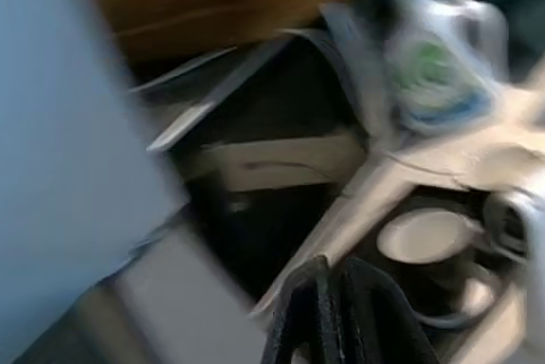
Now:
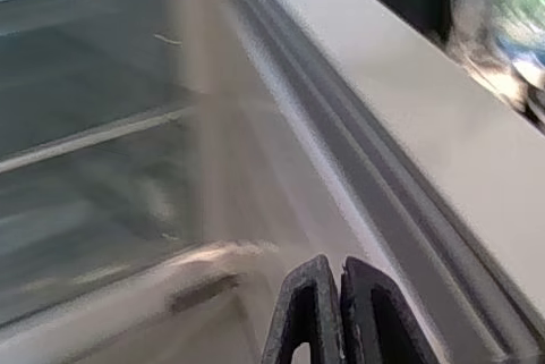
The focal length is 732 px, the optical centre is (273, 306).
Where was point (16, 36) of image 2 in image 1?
out of view
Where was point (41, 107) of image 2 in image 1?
out of view
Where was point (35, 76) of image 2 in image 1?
out of view
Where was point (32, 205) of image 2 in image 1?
out of view
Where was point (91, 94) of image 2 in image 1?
out of view
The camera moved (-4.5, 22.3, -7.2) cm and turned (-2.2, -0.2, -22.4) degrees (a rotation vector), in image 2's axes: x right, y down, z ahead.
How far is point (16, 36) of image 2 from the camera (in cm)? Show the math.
Match in image 1: out of view, so can't triangulate
Estimated depth: about 63.5 cm
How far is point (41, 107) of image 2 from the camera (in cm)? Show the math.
Match in image 1: out of view, so can't triangulate
Estimated depth: about 67.6 cm
